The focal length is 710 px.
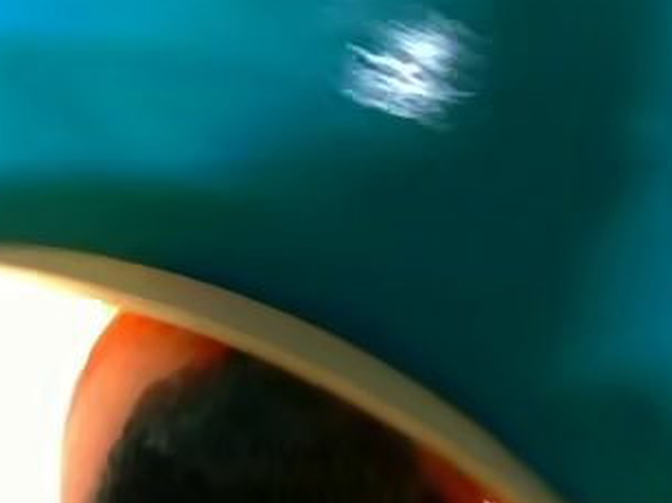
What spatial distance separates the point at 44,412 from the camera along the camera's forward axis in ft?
0.35

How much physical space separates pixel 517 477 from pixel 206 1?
0.07 m

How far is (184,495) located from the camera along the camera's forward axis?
0.09 m

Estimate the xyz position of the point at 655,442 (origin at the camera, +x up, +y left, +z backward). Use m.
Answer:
(-0.024, -0.039, -0.084)

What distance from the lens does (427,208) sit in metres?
0.08

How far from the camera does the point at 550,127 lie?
0.237ft

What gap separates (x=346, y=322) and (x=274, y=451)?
19mm

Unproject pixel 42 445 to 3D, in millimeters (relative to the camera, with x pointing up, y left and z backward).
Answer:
(-30, 45, -111)

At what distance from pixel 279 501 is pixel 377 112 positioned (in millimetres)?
49

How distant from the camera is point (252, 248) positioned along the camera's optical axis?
0.09 metres

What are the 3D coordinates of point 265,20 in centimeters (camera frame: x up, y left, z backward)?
(2.4, 0.7, -7.4)

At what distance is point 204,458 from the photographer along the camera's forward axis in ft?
0.30

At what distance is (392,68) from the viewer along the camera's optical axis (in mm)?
74

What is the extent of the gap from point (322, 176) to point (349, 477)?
0.121 feet

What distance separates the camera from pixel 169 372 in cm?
9.4

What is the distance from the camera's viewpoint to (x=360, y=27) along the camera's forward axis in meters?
0.07

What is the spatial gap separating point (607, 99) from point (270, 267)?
0.04 meters

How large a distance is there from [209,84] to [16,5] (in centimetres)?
2.2
